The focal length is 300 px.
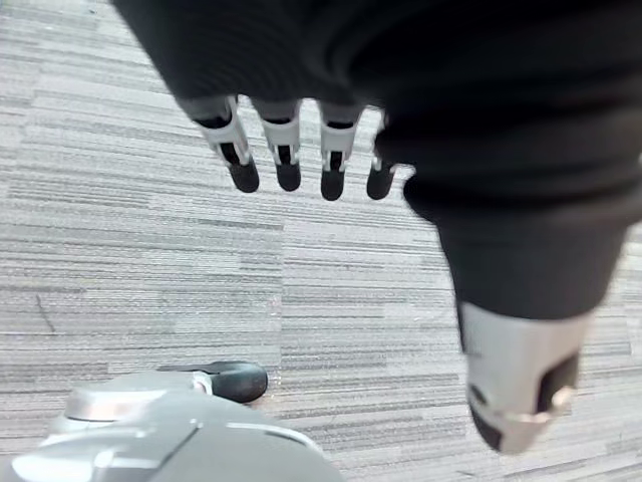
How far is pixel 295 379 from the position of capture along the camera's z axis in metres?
0.565

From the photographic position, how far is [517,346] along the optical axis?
0.082 m

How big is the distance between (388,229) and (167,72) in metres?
0.636

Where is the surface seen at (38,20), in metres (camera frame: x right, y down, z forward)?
(-0.610, -0.482, 0.617)

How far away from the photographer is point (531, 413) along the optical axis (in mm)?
94

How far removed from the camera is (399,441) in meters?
0.580

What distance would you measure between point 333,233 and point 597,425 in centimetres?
74.7

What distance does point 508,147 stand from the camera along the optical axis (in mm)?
41

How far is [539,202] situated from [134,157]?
2.319ft

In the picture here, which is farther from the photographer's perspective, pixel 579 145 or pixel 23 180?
pixel 23 180

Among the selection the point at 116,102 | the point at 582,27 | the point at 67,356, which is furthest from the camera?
the point at 116,102

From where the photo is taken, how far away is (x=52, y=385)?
0.486 m

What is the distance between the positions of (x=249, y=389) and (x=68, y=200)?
0.477 m

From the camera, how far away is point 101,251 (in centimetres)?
54.8

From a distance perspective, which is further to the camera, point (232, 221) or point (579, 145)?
point (232, 221)

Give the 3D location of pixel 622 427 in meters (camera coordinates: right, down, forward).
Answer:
(0.691, 0.416, 0.701)

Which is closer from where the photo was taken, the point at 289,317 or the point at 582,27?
the point at 582,27

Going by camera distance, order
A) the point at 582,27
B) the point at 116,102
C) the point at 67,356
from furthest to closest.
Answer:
1. the point at 116,102
2. the point at 67,356
3. the point at 582,27

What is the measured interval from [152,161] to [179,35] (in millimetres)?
653

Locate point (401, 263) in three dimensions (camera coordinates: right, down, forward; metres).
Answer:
(0.160, 0.029, 0.666)

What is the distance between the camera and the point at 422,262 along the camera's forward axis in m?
0.679

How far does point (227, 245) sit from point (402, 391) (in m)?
0.452

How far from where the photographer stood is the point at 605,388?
0.713 metres
